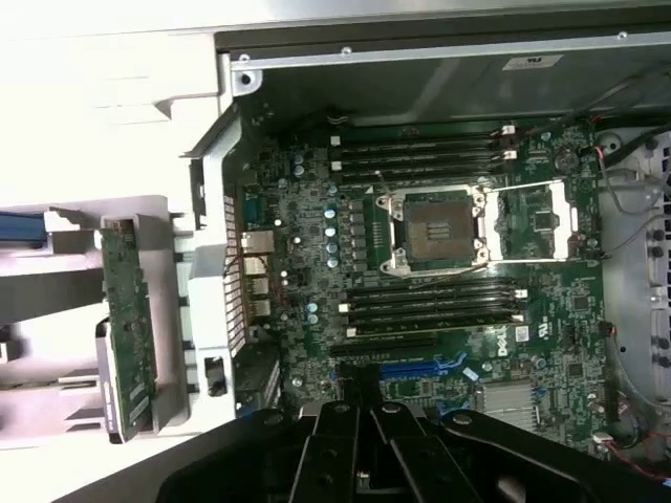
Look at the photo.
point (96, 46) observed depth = 361 mm
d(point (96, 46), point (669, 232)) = 528 mm
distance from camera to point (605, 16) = 201 mm
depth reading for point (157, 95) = 200 mm
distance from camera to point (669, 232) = 355 mm
